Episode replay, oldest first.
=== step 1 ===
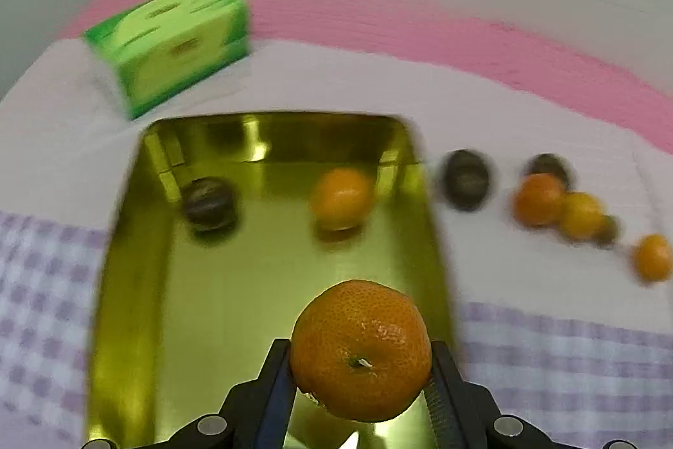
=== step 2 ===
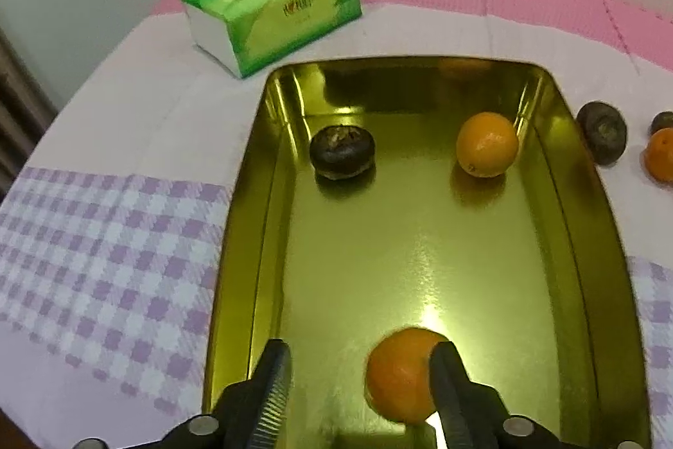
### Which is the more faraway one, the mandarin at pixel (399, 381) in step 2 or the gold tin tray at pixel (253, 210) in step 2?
The gold tin tray

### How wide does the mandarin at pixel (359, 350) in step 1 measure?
Approx. 3.8cm

